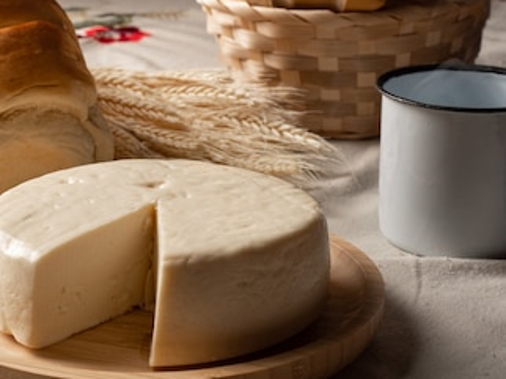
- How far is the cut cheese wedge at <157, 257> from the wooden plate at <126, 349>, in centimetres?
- 4.4 centimeters
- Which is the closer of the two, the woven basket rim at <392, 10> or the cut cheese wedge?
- The cut cheese wedge
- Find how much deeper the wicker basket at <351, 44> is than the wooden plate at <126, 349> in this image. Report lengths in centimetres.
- 22.7 centimeters
